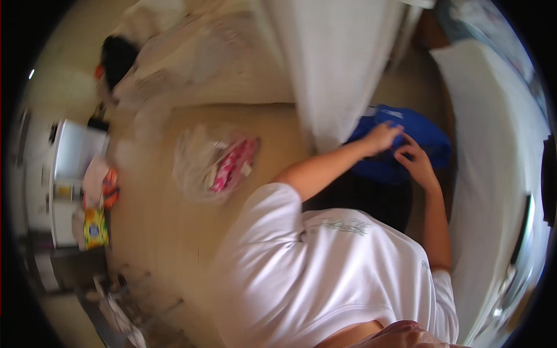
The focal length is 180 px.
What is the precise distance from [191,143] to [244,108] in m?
0.308

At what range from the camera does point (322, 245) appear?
0.206 meters

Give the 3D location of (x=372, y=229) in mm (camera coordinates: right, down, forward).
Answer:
(133, 72, 235)

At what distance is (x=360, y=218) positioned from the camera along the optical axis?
247 millimetres

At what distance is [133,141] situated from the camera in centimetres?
100.4

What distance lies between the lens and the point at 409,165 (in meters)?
0.342

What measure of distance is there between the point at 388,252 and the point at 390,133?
277 mm

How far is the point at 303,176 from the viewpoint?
0.384 metres

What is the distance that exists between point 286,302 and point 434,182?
15.42 inches

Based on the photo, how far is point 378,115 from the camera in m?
0.478

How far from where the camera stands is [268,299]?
14.0cm

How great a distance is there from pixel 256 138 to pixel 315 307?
2.585 feet

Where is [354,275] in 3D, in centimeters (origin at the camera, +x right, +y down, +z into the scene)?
(8.5, 11.2, 17.8)

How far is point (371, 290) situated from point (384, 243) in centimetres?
7.9

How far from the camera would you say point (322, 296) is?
0.495 ft

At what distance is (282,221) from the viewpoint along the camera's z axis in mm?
244

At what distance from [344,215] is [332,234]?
50mm

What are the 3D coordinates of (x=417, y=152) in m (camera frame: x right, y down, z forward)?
(0.315, -0.066, 0.328)
